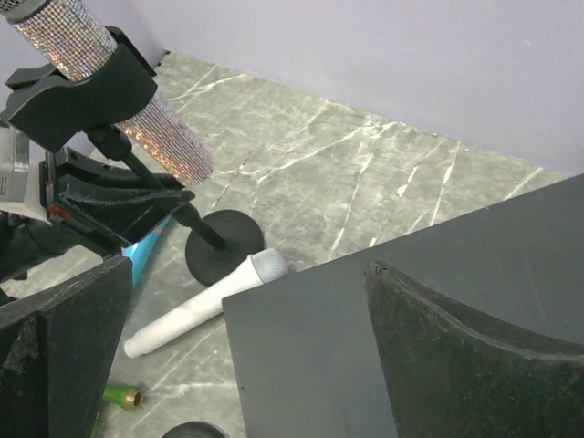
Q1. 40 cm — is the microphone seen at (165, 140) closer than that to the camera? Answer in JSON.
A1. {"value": true}

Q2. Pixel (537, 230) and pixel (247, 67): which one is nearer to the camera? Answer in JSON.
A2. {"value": "pixel (537, 230)"}

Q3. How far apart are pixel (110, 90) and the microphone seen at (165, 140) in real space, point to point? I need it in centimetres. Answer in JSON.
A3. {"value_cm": 6.0}

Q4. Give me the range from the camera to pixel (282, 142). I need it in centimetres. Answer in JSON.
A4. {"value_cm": 58.1}

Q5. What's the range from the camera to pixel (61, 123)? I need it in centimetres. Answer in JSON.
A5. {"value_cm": 25.1}

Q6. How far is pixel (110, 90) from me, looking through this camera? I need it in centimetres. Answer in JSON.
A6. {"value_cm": 24.7}

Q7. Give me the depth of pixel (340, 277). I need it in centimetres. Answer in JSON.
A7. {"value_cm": 42.6}

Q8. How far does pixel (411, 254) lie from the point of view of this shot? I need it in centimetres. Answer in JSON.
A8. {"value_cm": 41.7}

